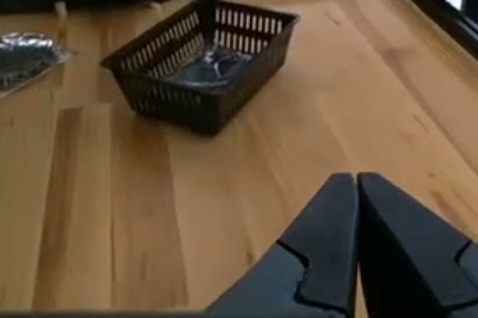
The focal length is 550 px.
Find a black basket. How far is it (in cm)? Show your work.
Position in the image: (240, 28)
Opposite edges: (136, 112), (280, 12)
Apparent size = sqrt((280 - 136)^2 + (112 - 12)^2) = 175 px
Real size: about 16.6 cm
Depth = focal length * real size / apparent size = 550 * 16.6 / 175 = 52.2 cm
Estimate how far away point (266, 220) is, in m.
0.376
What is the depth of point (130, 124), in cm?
46.1
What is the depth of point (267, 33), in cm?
54.0
